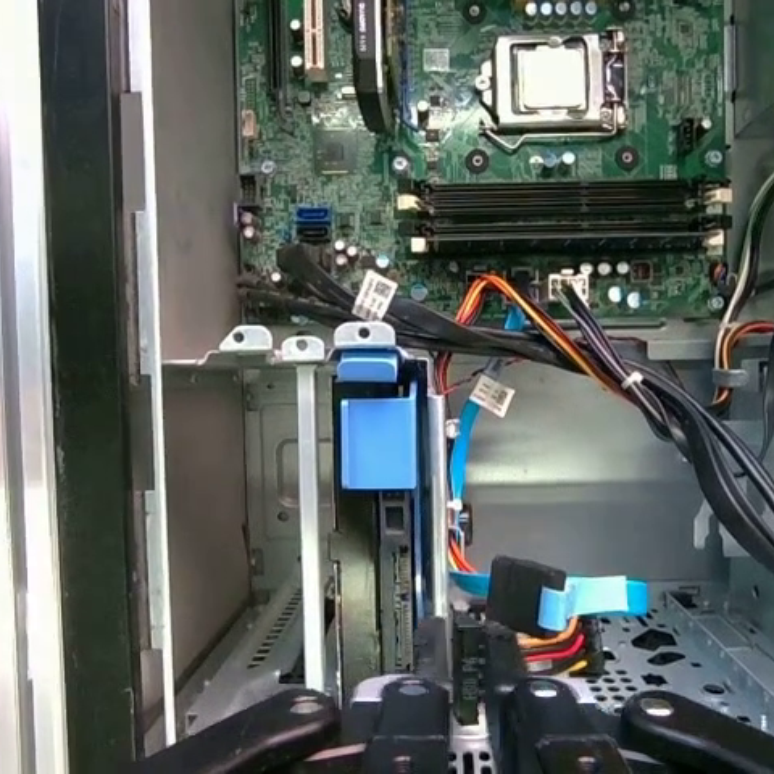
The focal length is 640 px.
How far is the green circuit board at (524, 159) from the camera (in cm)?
31.9
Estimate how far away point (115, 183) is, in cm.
16.6
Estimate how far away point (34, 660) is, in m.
0.353
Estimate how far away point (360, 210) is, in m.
0.318
